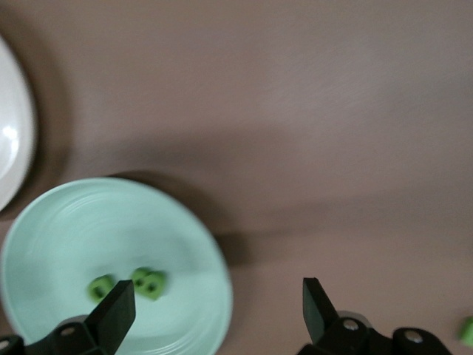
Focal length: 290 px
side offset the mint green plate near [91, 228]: 117 mm left
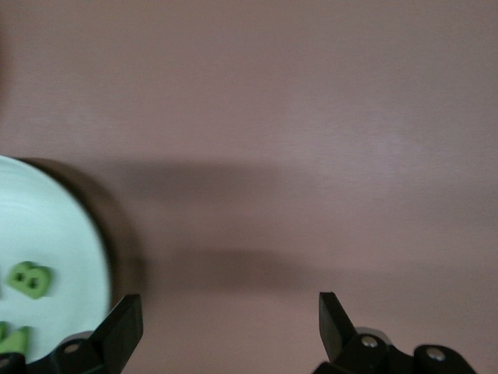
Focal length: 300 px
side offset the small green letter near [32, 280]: 163 mm left
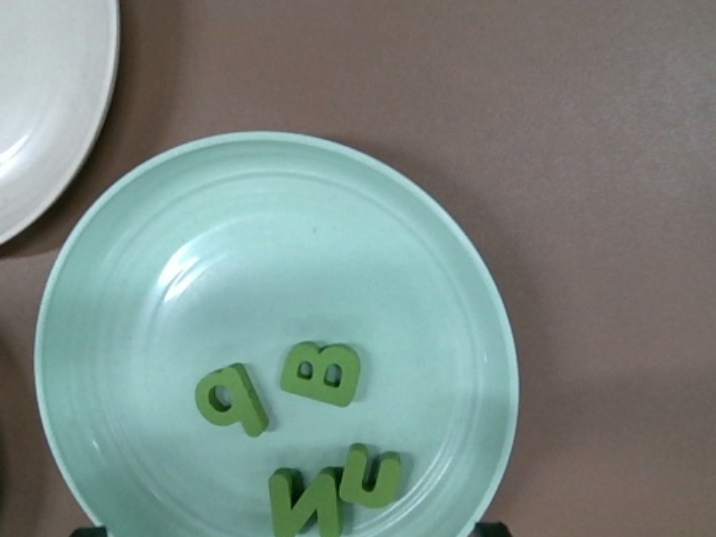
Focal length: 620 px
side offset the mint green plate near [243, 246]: 26 mm left
